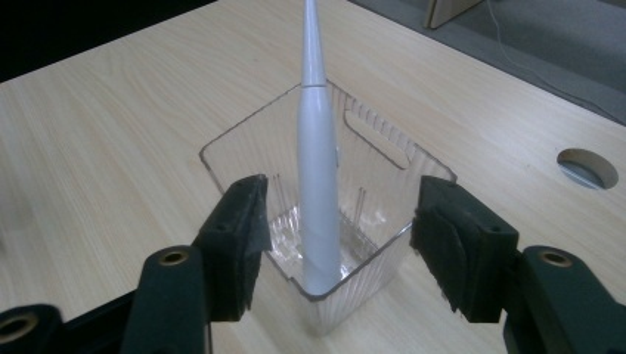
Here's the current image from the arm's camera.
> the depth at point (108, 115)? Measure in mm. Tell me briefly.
The range from the camera to point (108, 115) is 362 mm.
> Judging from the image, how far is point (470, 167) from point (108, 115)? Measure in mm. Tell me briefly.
The segment joining point (470, 167) and point (108, 115) has a length of 390 mm.
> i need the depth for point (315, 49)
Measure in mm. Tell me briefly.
Point (315, 49) is at a depth of 185 mm.
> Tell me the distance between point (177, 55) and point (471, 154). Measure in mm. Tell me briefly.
The straight-line distance between point (177, 55) and point (471, 154) is 384 mm.
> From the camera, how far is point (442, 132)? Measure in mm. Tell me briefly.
Point (442, 132) appears at a camera distance of 331 mm.
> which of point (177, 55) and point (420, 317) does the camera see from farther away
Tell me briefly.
For point (177, 55) versus point (420, 317), the deeper object is point (177, 55).
